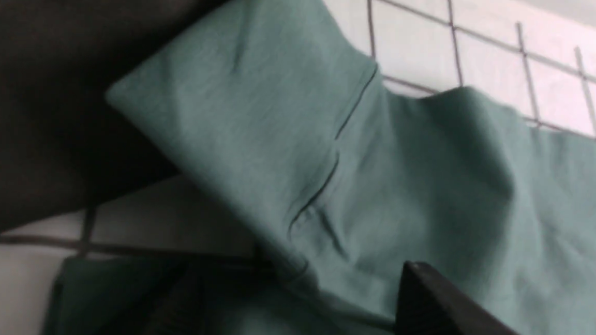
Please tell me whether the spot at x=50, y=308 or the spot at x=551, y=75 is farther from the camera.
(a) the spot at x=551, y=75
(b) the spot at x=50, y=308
(a)

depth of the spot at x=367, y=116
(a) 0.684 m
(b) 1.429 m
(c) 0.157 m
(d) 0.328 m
(c)

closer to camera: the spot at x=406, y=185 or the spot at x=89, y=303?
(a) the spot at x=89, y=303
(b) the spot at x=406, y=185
(a)

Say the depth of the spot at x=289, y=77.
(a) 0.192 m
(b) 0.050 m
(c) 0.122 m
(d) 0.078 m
(c)

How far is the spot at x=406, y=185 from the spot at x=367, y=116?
0.028 m

